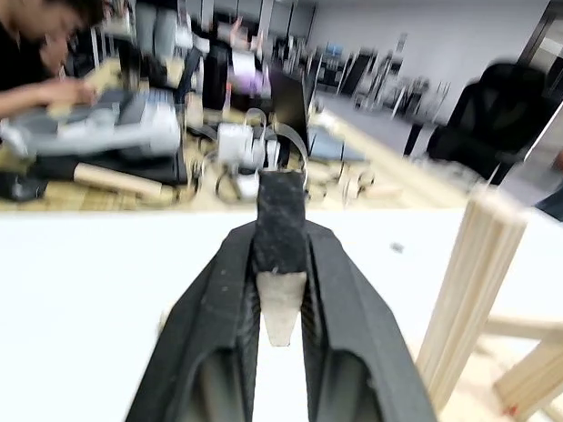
**Need the farther of the spot at (160,150) and the spot at (433,391) from the camera.**
The spot at (160,150) is farther.

**Estimate the real-world distance between the spot at (105,297) and the spot at (433,391). Give it in centimetres.**
Best guess: 35.2 cm.

**Is the spot at (288,204) in front of the spot at (541,363), as seen from the camera? Reply YES or NO.**
YES.

**Between the spot at (364,304) and the spot at (105,297), which is at greater depth?**
The spot at (105,297) is the farther one.

**How far into the scene is the spot at (298,212), counting from the camera? Give it in centimetres.**
Somewhere near 7.3 cm.

